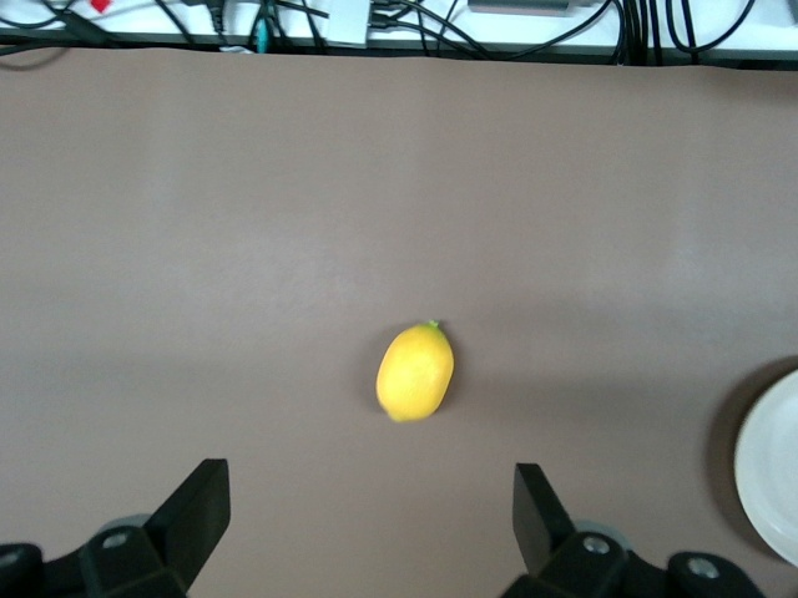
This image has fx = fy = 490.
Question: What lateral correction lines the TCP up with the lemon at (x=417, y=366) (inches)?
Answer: right by 0.9in

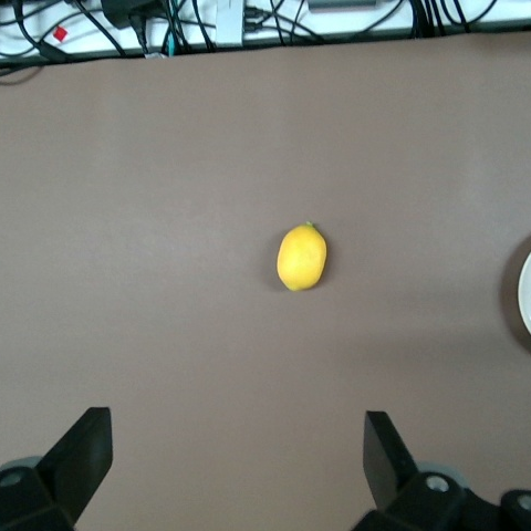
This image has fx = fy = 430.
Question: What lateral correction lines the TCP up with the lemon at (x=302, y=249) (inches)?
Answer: right by 2.2in

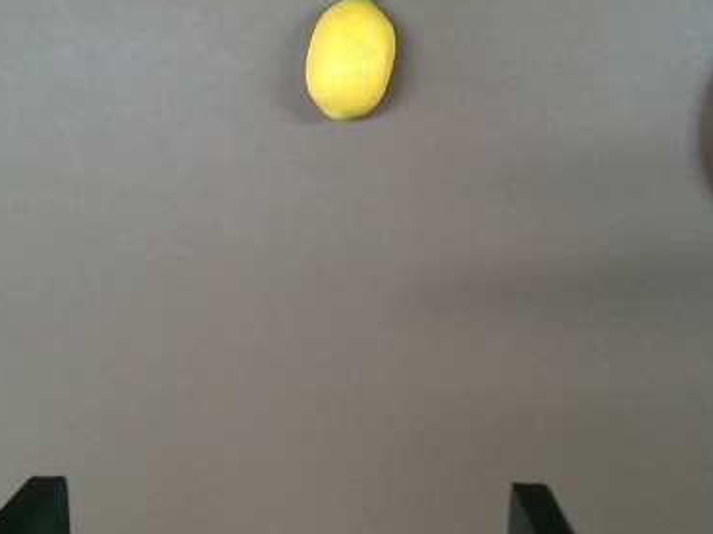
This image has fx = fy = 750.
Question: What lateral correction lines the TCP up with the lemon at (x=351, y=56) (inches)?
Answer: right by 0.8in

